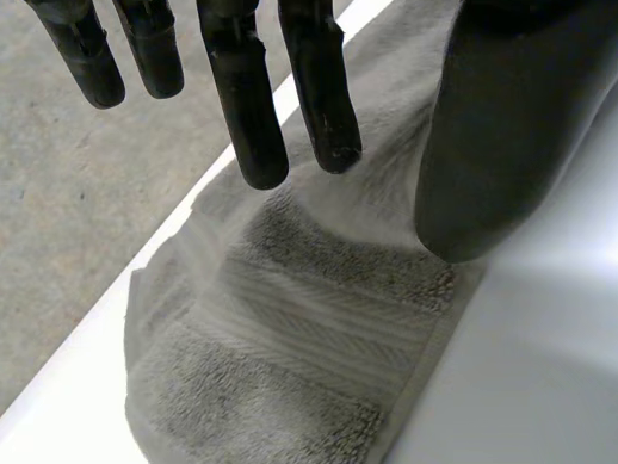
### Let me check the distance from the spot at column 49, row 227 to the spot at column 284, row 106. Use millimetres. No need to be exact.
about 331 millimeters

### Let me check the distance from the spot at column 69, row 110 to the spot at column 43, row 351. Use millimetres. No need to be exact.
about 304 millimeters

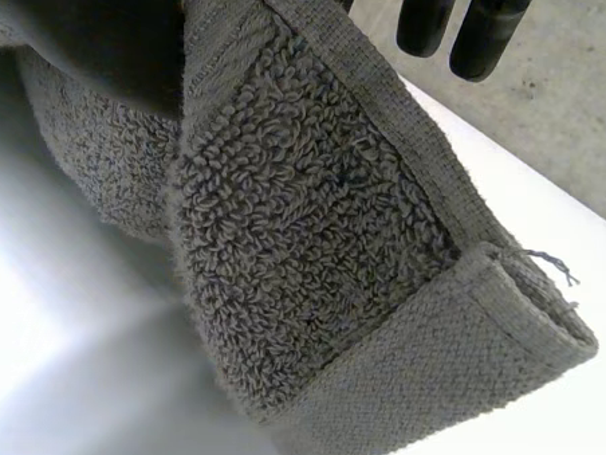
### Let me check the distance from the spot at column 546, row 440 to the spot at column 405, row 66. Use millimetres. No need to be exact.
about 503 millimeters

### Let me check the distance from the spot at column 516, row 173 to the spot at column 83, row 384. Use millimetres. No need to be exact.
about 529 millimeters

